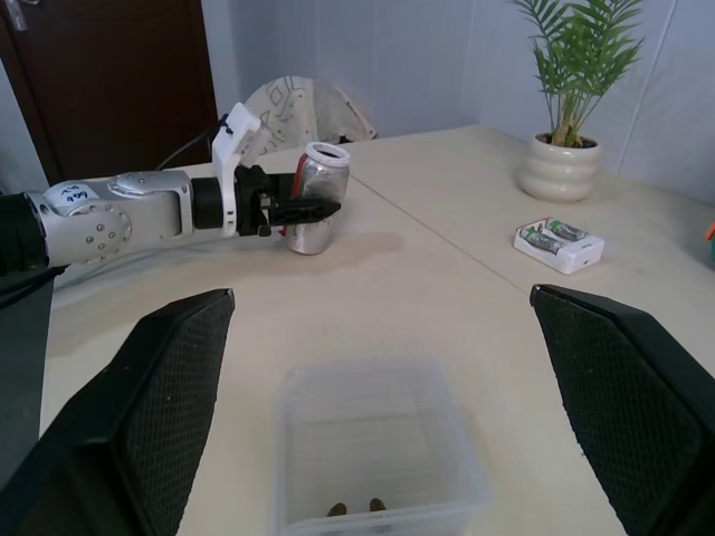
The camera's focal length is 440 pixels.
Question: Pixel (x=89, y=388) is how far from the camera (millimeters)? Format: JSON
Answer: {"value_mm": 62}

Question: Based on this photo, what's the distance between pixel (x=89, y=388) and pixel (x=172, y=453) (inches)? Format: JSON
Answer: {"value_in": 0.6}

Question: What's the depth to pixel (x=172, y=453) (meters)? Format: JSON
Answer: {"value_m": 0.068}

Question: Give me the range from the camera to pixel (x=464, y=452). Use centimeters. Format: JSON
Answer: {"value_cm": 26.5}

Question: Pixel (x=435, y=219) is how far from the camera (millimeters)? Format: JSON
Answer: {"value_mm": 555}

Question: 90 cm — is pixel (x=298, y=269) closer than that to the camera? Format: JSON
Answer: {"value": true}

